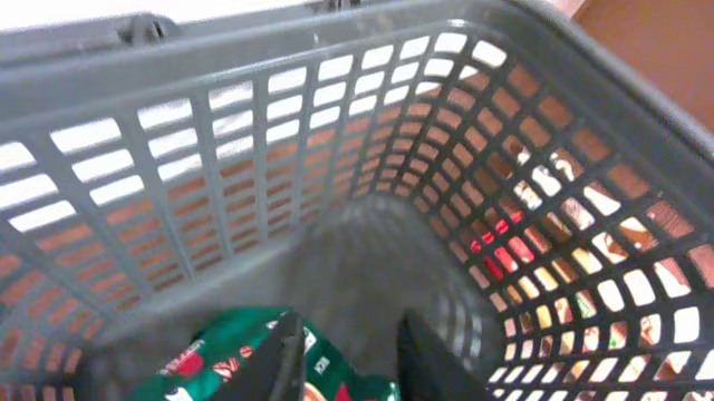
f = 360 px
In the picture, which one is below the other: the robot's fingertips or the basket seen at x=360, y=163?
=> The robot's fingertips.
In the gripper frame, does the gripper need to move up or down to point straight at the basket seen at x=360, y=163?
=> Down.
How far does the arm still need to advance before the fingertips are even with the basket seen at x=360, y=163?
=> 10.8 in.
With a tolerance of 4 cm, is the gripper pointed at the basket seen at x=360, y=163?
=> No.
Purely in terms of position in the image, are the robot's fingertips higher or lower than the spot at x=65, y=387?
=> Higher.
